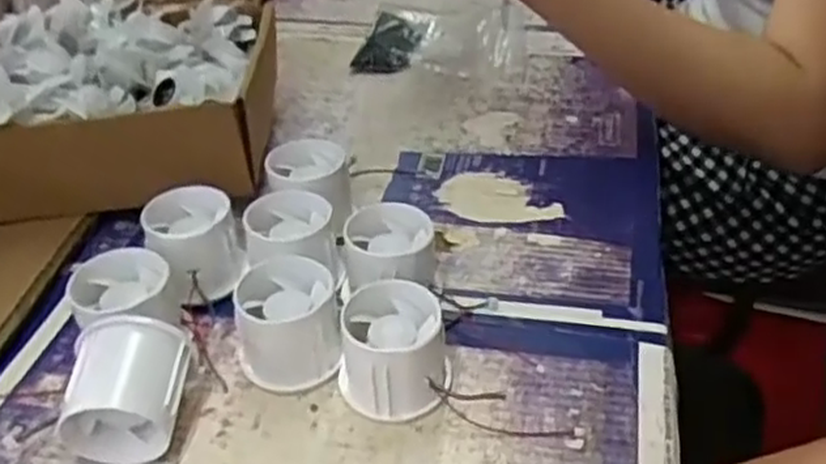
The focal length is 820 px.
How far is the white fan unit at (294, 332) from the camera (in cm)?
44.1
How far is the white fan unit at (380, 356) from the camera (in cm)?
42.6
